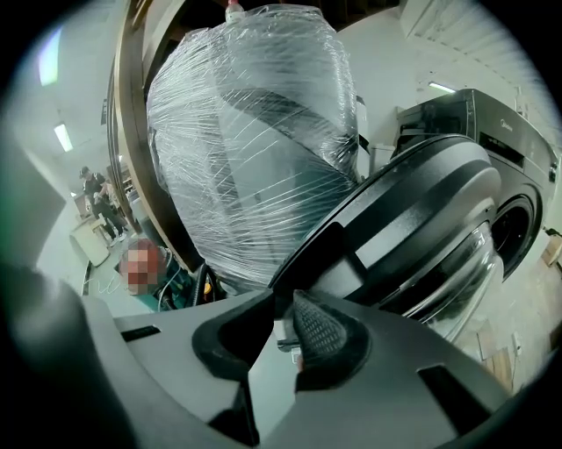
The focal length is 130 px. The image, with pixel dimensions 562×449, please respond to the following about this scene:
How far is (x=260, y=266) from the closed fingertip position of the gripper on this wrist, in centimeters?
32.8

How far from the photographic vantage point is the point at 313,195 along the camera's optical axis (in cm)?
27.3

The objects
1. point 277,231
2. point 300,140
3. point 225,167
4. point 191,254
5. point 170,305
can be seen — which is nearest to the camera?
point 300,140

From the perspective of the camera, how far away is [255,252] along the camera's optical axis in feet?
1.263

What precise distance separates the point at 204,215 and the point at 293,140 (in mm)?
329

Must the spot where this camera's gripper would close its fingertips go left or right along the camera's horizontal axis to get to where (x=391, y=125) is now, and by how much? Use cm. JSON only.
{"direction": "right", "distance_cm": 112.7}

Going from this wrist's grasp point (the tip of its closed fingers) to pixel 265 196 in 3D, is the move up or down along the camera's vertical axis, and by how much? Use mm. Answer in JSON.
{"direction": "up", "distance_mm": 118}

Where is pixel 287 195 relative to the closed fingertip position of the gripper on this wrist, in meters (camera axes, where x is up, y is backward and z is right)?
(0.118, -0.173, 0.014)

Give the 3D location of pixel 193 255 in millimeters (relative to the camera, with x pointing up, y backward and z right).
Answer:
(-215, -847, -663)

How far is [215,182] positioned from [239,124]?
14.7 cm

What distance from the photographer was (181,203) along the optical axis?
0.389m

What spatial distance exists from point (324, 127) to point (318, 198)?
0.146 metres

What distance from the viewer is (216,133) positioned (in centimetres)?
23.2

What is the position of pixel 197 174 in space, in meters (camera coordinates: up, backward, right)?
(0.136, -0.296, -0.227)

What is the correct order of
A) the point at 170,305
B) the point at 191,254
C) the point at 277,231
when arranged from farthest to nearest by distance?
1. the point at 191,254
2. the point at 170,305
3. the point at 277,231

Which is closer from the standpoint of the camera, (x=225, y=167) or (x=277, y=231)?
(x=225, y=167)

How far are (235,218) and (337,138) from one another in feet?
1.002

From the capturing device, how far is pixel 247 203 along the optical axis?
0.997ft

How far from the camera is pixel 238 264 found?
451 millimetres

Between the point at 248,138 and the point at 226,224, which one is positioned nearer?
the point at 248,138

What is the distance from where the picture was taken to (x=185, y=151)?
270 millimetres

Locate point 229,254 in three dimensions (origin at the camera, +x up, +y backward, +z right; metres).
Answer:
(-0.099, -0.436, -0.191)

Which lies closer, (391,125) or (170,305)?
(170,305)

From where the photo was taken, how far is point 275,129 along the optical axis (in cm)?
21.6

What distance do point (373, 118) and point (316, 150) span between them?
149.6 centimetres

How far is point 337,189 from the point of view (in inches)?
10.54

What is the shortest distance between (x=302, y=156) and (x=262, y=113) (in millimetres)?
115
